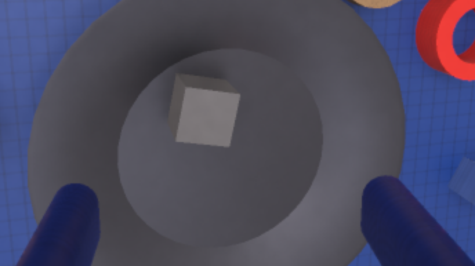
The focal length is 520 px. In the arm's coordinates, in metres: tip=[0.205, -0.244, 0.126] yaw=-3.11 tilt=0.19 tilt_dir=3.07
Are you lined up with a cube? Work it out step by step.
Cube: at (203, 110)
Where the gripper would land: (168, 94)
Error right in the image: about 0.013 m
Error up in the image: about -0.001 m
Image right, in the arm's axes = (cos(yaw), sin(yaw)) = (cos(-3.11), sin(-3.11)) = (-1.000, -0.032)
Image up, in the arm's axes = (-sin(yaw), cos(yaw)) = (0.032, -1.000)
Move = error right * image right + error up * image up = 0.013 * (-1.000, -0.032) + (-0.001) * (0.032, -1.000) = (-0.013, 0.001) m
Target = tip + move = (0.205, -0.244) + (-0.013, 0.001) = (0.192, -0.243) m
Distance to move = sqrt((-0.013)^2 + 0.001^2) = 0.013 m
Lined up (within 0.02 m)? 0.013 < 0.02, so yes
